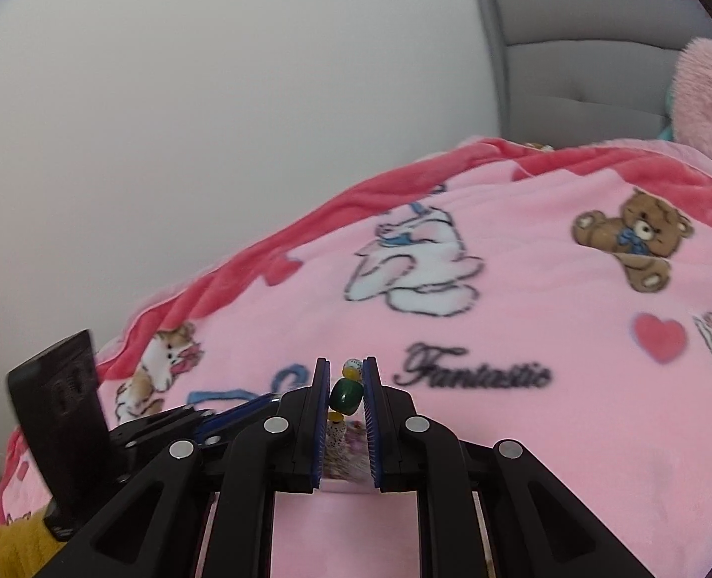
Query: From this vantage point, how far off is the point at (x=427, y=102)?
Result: About 768 mm
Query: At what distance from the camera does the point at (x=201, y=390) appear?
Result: About 375 mm
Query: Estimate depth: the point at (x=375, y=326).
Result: About 366 mm
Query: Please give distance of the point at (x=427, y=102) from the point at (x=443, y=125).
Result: About 92 mm
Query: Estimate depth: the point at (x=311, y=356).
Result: About 370 mm
